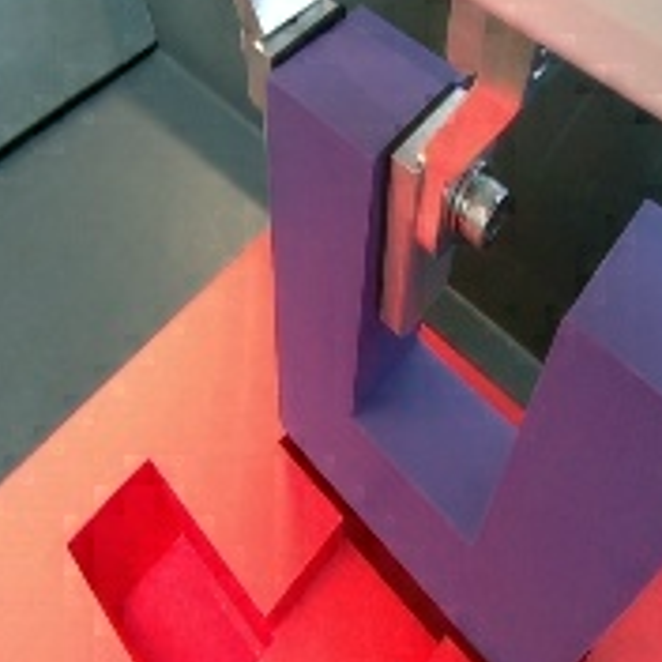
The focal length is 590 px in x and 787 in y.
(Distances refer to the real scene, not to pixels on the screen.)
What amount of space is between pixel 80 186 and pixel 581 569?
33.0cm

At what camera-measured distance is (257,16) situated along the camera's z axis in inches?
5.09

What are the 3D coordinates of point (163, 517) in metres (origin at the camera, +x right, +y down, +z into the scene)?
(-0.064, 0.054, 0.221)

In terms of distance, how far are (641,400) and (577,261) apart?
0.548 ft

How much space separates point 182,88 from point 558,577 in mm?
353

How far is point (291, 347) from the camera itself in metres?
0.175

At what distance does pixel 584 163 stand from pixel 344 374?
13.8cm

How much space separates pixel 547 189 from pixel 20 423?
0.834 feet

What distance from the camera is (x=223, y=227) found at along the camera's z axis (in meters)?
0.332

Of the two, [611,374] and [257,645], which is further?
[257,645]

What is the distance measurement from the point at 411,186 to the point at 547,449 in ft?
0.156

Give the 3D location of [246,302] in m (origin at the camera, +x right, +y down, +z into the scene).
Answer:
(-0.034, -0.008, 0.233)

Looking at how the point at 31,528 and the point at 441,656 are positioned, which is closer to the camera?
the point at 441,656

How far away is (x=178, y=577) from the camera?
0.226 metres

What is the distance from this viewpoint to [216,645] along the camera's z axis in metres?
0.213

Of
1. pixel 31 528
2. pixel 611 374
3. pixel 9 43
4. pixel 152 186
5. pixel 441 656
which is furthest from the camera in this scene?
pixel 9 43

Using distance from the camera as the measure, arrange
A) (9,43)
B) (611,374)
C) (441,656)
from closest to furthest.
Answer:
1. (611,374)
2. (441,656)
3. (9,43)

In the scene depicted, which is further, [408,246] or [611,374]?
[408,246]

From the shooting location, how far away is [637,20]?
6.4 centimetres

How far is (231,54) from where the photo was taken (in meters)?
0.365

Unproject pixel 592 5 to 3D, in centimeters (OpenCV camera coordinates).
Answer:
(2.9, -2.7, 6.7)

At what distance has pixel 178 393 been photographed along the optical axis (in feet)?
0.704

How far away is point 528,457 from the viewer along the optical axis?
0.121 metres
